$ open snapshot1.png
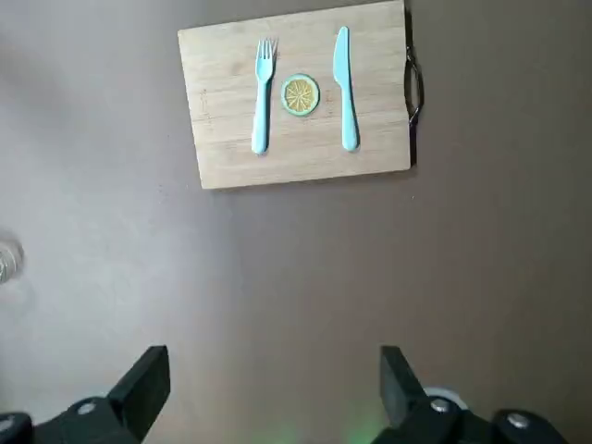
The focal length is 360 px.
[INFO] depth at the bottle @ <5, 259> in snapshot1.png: 65.2 centimetres.
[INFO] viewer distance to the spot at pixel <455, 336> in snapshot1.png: 61.7 centimetres.
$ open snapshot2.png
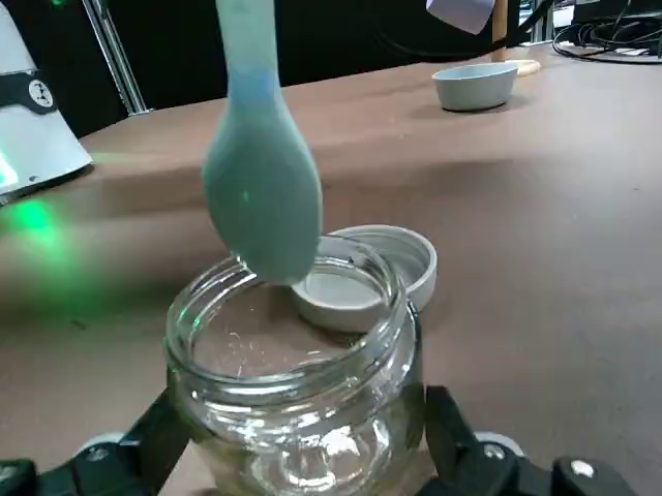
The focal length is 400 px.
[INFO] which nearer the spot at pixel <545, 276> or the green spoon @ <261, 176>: The green spoon @ <261, 176>.
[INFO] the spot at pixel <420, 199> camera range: 33.4 centimetres.
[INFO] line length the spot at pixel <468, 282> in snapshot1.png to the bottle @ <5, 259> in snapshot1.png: 82.4 centimetres.
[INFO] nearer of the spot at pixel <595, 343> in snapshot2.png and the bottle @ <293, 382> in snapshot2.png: The bottle @ <293, 382> in snapshot2.png.
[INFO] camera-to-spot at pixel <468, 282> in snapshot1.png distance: 59.4 centimetres.
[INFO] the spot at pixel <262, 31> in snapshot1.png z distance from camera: 52.4 centimetres.
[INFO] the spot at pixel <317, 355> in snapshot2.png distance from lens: 19.5 centimetres.
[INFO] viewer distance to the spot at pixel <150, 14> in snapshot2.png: 107.4 centimetres.
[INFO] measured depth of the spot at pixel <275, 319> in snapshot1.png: 63.7 centimetres.
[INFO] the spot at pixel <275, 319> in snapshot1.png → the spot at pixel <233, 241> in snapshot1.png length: 15.8 centimetres.
